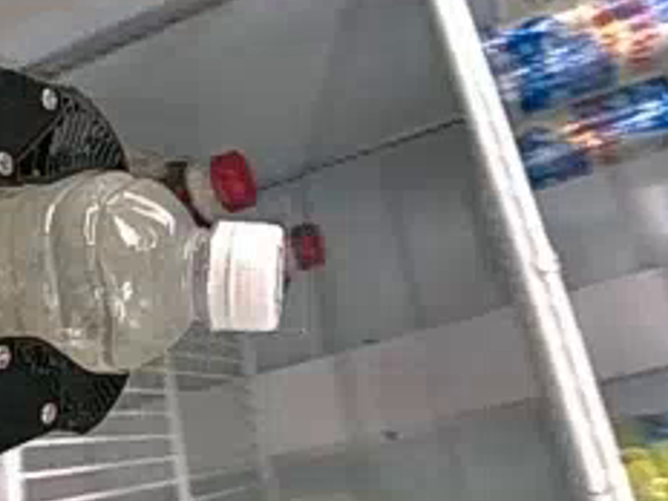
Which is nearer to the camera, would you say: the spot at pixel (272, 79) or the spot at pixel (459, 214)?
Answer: spot at pixel (272, 79)
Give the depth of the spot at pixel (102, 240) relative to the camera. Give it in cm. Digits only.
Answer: 14.4
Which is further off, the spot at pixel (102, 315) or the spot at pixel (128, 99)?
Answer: spot at pixel (128, 99)
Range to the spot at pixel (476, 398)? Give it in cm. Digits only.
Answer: 57.4
